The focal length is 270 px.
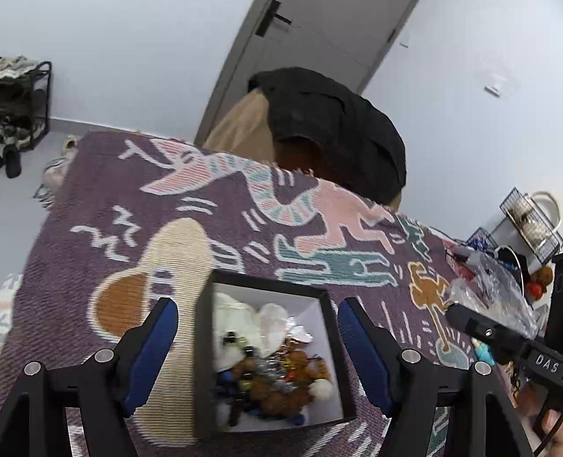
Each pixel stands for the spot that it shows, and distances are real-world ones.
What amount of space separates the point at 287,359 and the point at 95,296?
0.546 feet

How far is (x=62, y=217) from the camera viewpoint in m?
0.196

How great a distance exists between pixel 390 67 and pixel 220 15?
1.046 m

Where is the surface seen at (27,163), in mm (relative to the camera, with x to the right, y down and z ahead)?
(-1355, -362, 947)

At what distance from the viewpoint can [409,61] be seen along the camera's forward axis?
124.3cm

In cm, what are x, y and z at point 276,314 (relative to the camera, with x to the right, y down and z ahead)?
(-0.3, 6.7, 20.5)

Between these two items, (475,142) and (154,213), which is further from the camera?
(475,142)

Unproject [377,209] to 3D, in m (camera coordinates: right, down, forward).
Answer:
(0.190, -0.036, 0.511)

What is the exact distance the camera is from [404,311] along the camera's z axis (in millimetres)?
364

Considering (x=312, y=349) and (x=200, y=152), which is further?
(x=200, y=152)

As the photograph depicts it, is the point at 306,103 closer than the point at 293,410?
No

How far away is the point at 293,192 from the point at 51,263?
33.7 centimetres

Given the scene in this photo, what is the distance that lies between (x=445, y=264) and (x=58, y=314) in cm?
70.7

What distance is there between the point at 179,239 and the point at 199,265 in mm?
36

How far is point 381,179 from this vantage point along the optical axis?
0.663 m

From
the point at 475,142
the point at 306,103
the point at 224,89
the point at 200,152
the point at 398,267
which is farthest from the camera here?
the point at 224,89

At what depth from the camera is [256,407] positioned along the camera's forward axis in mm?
165

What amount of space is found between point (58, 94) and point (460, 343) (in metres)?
2.019

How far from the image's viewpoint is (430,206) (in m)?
1.107

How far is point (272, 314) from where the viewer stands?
0.668 feet

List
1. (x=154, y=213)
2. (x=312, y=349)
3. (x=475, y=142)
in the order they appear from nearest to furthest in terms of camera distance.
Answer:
(x=312, y=349)
(x=154, y=213)
(x=475, y=142)

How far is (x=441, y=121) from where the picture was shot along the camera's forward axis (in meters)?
1.071

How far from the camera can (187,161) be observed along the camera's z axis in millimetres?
339
